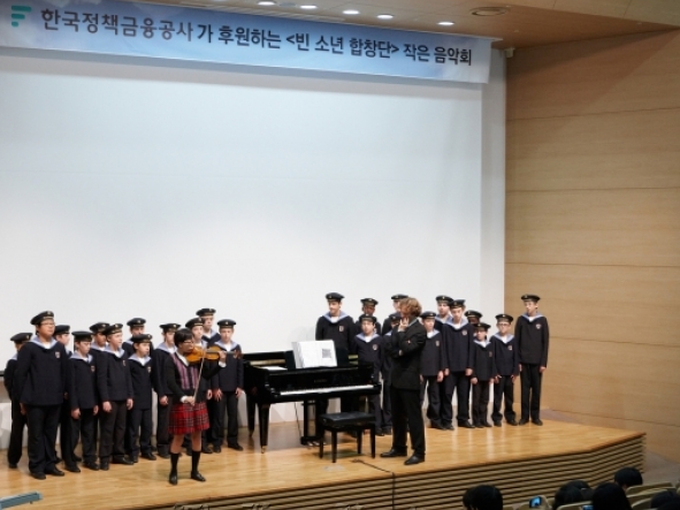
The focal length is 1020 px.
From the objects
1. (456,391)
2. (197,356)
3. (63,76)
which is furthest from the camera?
(456,391)

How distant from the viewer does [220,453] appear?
31.1 ft

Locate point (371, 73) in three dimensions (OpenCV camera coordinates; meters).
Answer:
(0.34, -1.97, 11.16)

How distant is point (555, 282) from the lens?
39.6ft

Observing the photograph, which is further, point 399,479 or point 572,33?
point 572,33

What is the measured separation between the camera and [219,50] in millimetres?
10329

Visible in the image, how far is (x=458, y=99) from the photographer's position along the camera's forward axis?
470 inches

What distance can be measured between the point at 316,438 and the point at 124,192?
306 cm

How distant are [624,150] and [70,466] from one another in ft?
22.4

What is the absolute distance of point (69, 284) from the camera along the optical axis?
9.80 metres

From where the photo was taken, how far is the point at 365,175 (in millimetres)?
11393

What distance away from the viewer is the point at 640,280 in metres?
11.3

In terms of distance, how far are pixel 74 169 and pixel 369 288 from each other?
3.52m

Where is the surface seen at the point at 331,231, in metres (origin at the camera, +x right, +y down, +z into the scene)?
(-0.09, -0.25, 11.23)

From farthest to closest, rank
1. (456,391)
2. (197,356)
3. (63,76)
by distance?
(456,391) > (63,76) > (197,356)

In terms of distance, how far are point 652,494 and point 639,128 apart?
6.04m

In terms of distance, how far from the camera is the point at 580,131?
1186 cm

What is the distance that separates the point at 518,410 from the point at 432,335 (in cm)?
201

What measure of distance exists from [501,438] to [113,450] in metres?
3.75

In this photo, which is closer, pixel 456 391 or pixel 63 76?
pixel 63 76

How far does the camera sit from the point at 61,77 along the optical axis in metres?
9.78

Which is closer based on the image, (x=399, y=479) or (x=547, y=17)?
(x=399, y=479)

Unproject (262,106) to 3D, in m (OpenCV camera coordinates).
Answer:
(-0.81, -1.57, 10.80)
